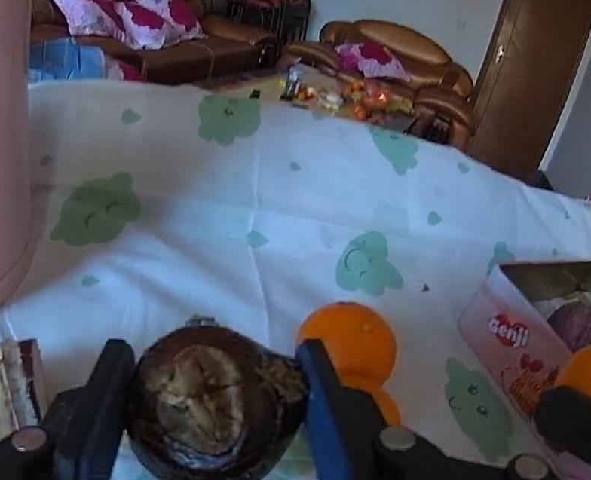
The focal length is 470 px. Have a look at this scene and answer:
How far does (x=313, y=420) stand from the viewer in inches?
3.98

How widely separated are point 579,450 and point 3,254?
24.3 cm

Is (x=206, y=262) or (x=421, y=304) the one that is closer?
(x=206, y=262)

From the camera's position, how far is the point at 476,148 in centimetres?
420.5

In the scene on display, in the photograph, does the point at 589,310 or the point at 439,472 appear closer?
the point at 439,472

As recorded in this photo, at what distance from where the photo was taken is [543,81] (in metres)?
3.756

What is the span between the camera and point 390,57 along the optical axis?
338.5cm

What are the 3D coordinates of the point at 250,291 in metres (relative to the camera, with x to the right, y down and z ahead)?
(-0.024, 0.028, 0.249)

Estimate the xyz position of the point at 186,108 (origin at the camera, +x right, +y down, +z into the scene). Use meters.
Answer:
(-0.074, -0.091, 0.305)

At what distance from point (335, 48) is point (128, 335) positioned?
12.061 ft

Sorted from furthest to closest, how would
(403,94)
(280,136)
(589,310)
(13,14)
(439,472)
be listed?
(403,94), (280,136), (589,310), (13,14), (439,472)

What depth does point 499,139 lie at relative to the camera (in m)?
4.116

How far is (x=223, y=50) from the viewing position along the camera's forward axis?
2748 mm

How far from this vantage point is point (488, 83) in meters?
3.934

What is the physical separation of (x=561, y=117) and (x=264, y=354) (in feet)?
15.448

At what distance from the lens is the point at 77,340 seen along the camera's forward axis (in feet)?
0.600

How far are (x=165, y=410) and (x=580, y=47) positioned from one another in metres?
4.766

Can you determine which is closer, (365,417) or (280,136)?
(365,417)

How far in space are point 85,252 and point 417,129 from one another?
3.235m

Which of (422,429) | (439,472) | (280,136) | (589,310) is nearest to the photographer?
(439,472)

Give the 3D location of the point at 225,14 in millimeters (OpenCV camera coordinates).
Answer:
(-585, -2075, 3856)

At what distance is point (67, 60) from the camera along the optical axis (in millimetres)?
1211

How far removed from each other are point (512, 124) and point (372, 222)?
4.361 metres
